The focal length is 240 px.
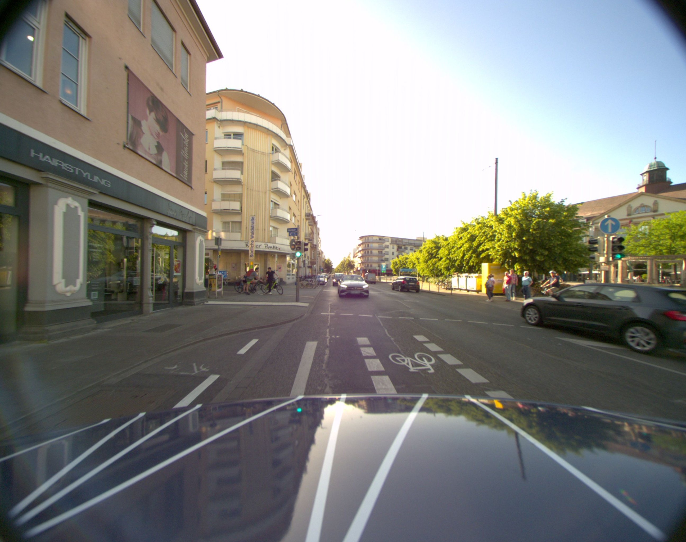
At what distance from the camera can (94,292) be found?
6.05m

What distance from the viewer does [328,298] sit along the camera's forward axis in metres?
14.8

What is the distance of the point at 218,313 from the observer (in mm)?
8905

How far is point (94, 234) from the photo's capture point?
5.93 metres

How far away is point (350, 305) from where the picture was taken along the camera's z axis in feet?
39.0

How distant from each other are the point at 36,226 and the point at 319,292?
1550cm

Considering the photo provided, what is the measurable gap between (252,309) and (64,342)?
18.5ft

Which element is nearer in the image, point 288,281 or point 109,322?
point 109,322

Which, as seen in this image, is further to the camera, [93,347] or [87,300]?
[87,300]

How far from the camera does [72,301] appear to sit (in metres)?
5.19

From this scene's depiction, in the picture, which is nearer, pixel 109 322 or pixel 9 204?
pixel 9 204

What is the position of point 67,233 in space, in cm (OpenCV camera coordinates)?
(-574, -84, 501)

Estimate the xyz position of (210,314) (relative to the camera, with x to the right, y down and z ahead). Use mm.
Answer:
(-4860, 1467, 8769)

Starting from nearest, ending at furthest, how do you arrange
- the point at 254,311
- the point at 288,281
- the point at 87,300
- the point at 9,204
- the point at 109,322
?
the point at 9,204
the point at 87,300
the point at 109,322
the point at 254,311
the point at 288,281

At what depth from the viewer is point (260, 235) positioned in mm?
25962

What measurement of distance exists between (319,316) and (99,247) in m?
6.53

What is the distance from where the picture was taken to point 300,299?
14072mm

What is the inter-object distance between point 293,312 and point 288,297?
541 cm

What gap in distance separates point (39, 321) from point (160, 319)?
3.04 metres

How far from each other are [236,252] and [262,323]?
809 inches

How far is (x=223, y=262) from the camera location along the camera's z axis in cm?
2566

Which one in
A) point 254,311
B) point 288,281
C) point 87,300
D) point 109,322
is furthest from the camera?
point 288,281

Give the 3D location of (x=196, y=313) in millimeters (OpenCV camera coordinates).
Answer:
(-5366, 1451, 8722)
